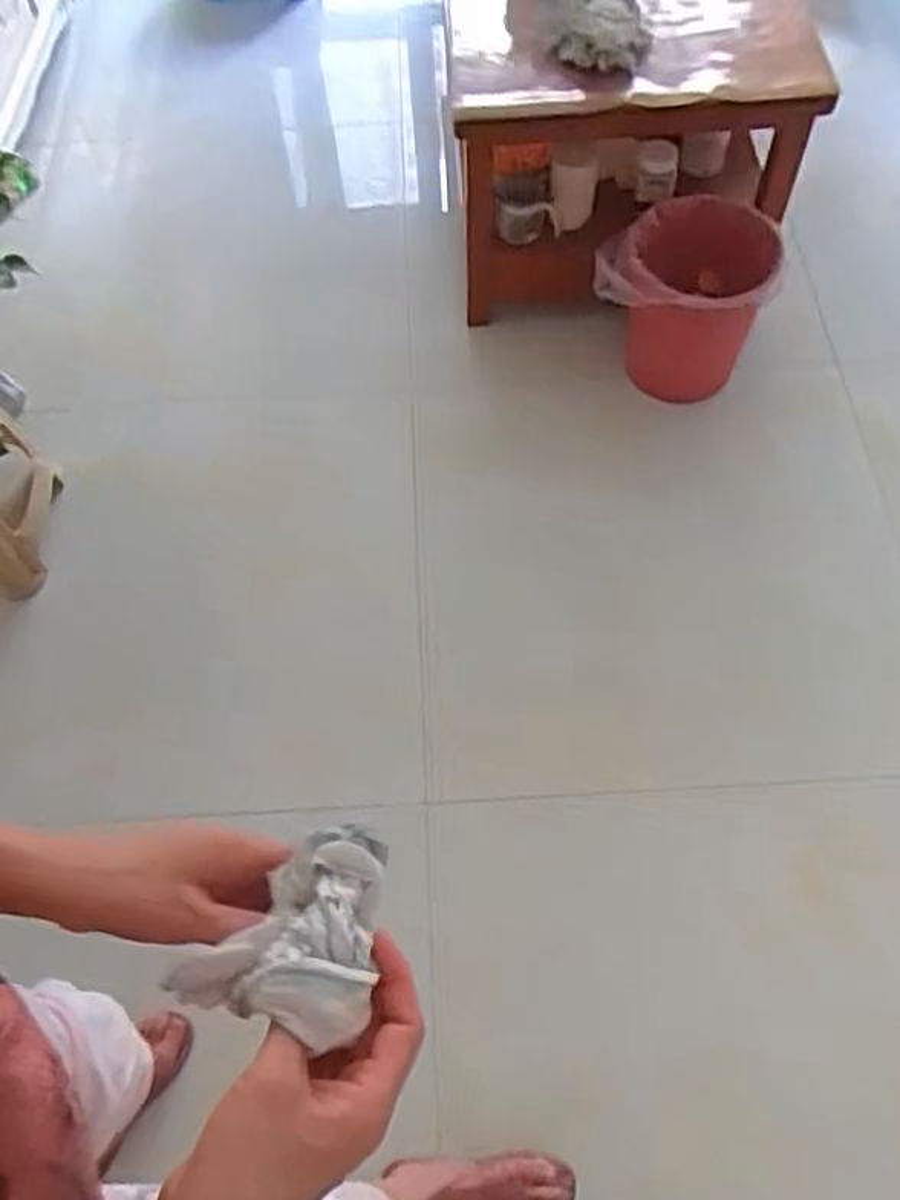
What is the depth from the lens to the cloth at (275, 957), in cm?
41.0
